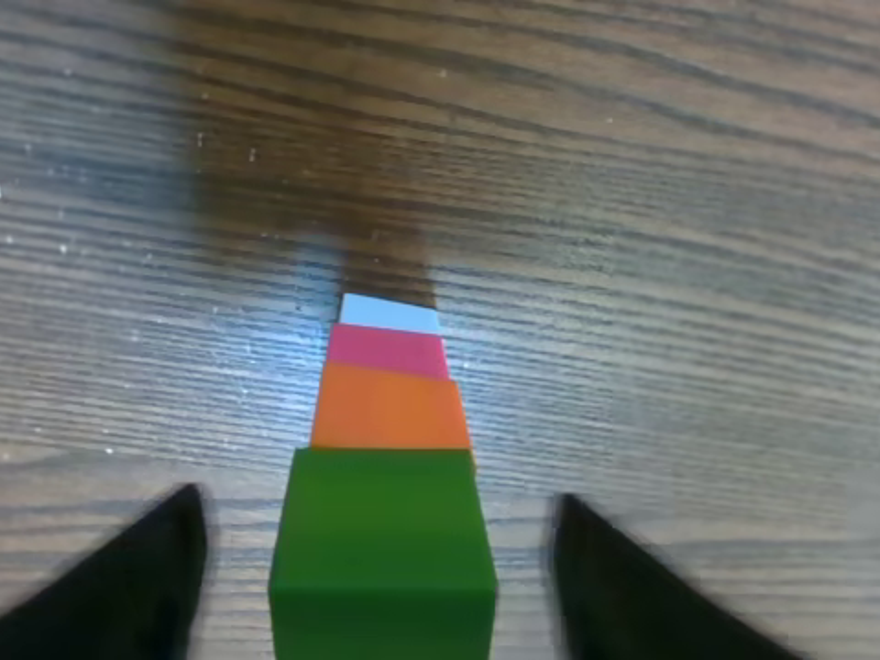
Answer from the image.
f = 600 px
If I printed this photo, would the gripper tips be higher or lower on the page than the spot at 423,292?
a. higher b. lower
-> b
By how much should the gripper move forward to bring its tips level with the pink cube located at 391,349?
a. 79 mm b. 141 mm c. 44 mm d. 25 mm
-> c
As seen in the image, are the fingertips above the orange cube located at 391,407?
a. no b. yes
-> a
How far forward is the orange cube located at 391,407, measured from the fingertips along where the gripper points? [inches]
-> 0.7 in
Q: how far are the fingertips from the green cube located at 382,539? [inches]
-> 0.8 in
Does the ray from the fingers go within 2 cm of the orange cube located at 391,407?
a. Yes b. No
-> a
